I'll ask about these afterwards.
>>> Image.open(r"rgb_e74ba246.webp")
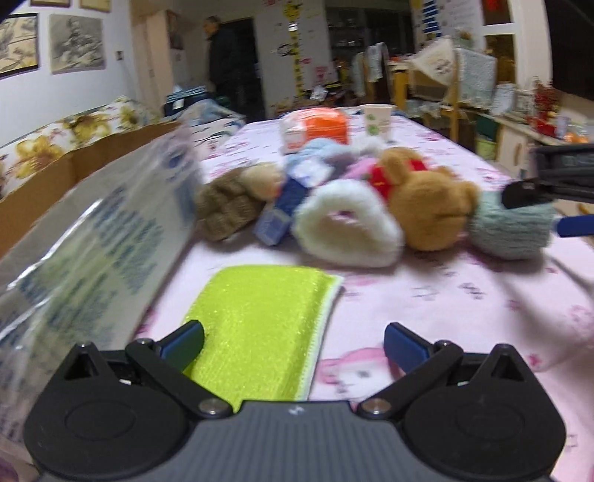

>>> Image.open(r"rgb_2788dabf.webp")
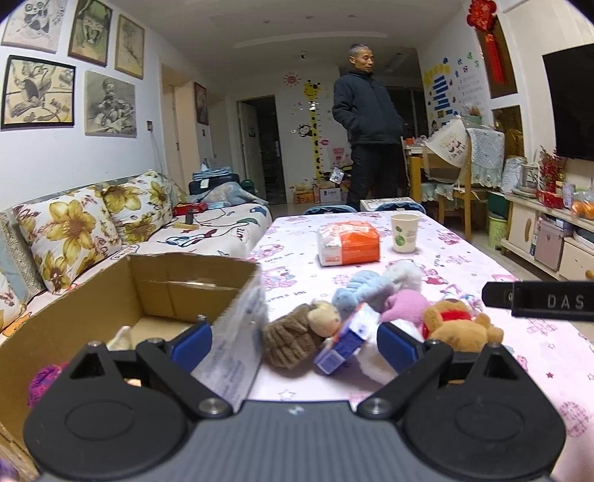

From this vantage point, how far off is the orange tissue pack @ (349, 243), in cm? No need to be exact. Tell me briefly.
51 cm or so.
